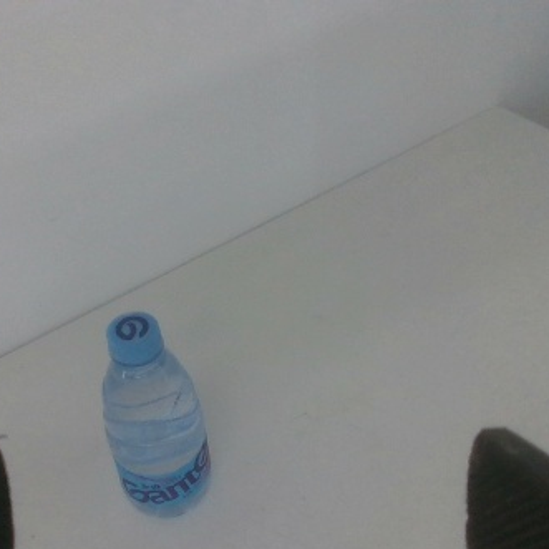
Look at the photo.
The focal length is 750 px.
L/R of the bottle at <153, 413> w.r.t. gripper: left
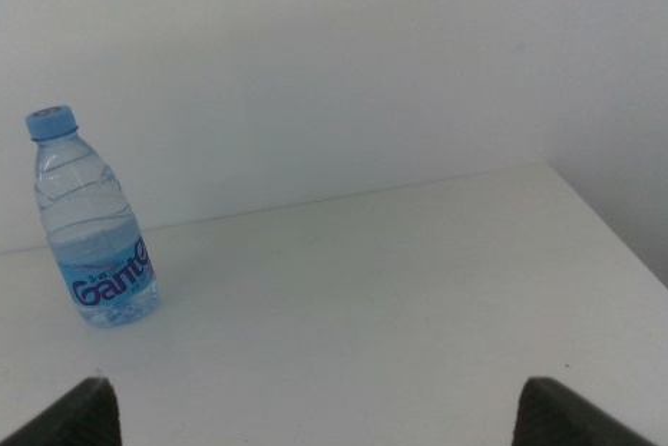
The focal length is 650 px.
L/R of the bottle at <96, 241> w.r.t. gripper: left
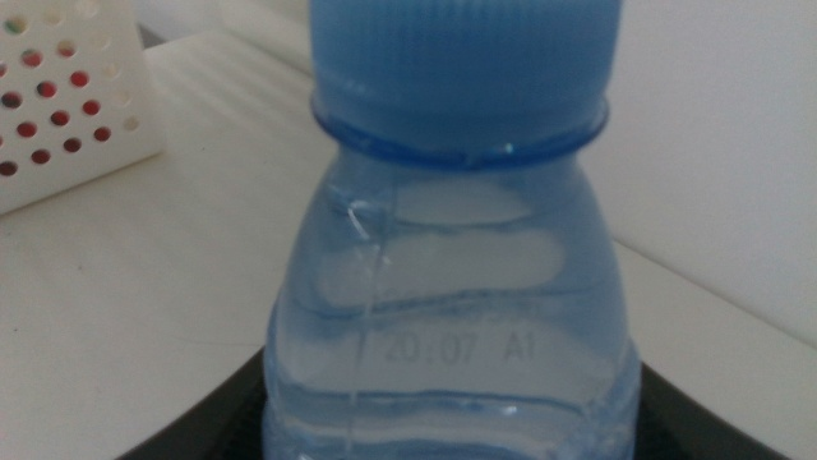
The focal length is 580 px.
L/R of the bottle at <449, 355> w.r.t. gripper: right
